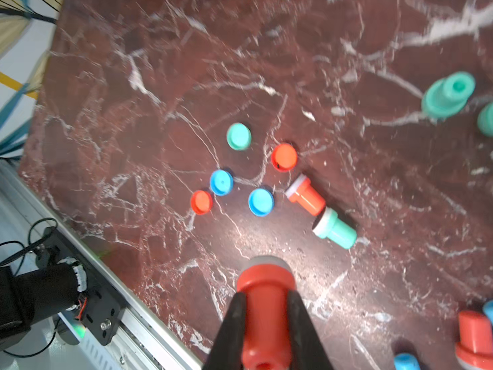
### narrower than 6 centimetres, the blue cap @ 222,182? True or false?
true

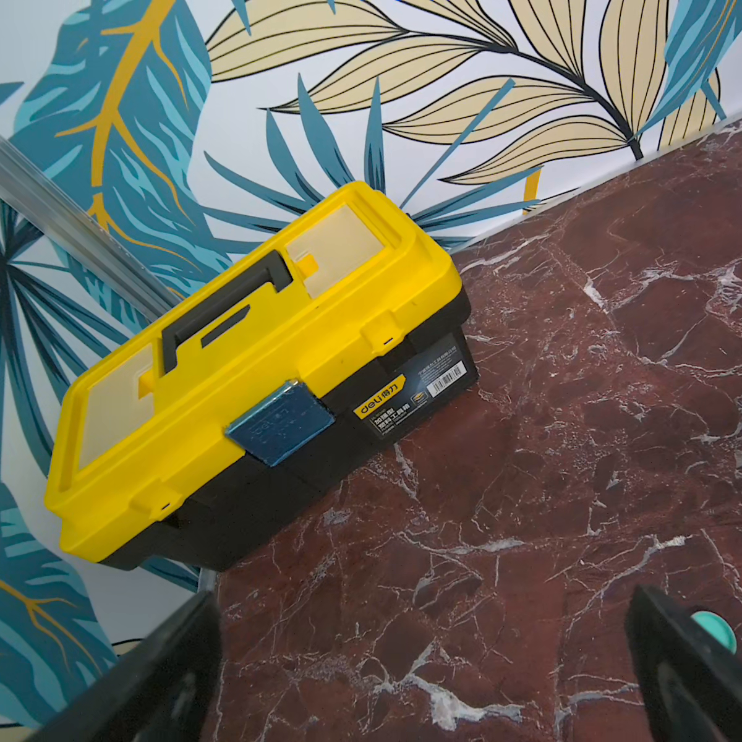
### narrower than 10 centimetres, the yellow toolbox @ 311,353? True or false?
false

